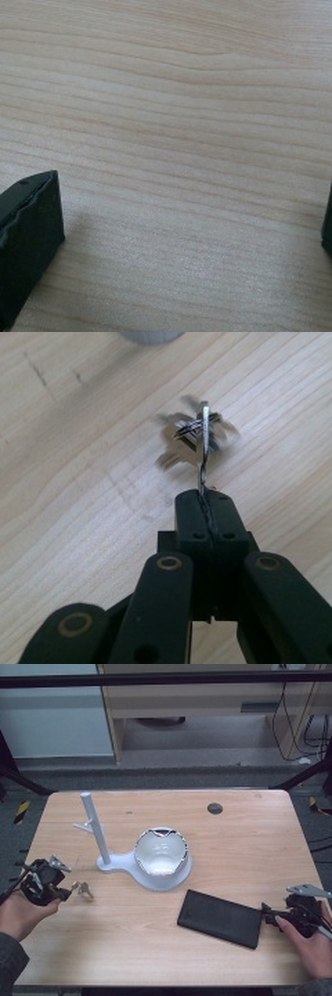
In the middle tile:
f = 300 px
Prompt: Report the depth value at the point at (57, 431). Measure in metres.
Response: around 0.193 m

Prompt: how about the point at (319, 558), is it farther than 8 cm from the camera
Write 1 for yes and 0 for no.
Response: 1

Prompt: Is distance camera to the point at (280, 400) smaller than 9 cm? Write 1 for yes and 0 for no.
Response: 0

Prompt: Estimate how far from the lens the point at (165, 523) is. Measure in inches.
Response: around 7.0 in

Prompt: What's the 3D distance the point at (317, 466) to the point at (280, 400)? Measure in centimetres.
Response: around 4.5 cm

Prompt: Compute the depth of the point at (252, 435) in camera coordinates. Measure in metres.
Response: around 0.178 m

